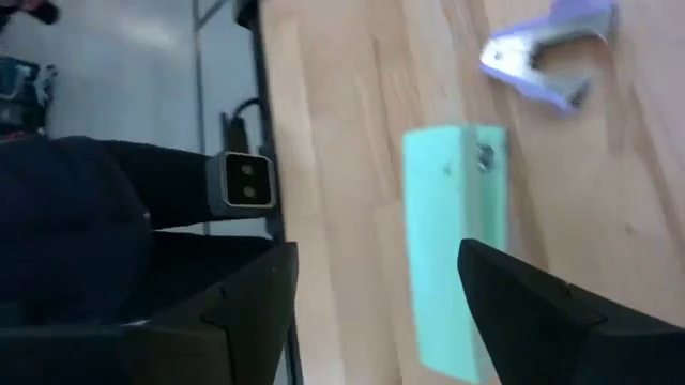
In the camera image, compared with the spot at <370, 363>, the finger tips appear higher.
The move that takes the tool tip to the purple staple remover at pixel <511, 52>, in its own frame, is 68 mm right, 61 mm up and 80 mm forward.
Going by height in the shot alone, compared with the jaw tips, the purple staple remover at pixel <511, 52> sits higher.
